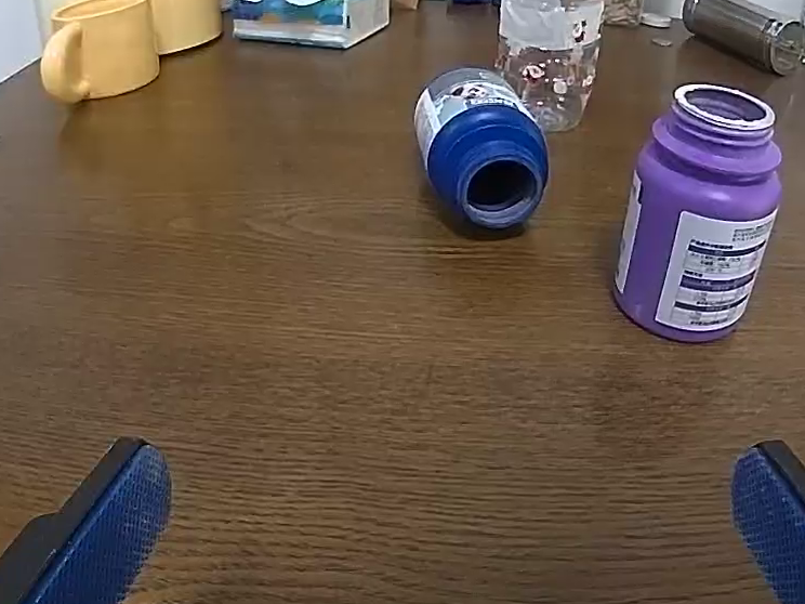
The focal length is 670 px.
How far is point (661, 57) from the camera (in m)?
0.674
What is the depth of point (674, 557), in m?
0.199
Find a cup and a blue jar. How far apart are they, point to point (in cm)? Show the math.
Cup: pixel (102, 52), depth ≈ 50.9 cm
Blue jar: pixel (486, 155), depth ≈ 32.2 cm
Gap across the image ≈ 34.7 cm
Depth gap = 50.9 − 32.2 = 18.7 cm
Total distance = √(gap across the image² + depth gap²) = √(34.7² + 18.7²) = 39.4 cm
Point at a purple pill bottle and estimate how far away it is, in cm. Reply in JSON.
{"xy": [702, 204], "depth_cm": 25.4}
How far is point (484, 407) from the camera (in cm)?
25.8
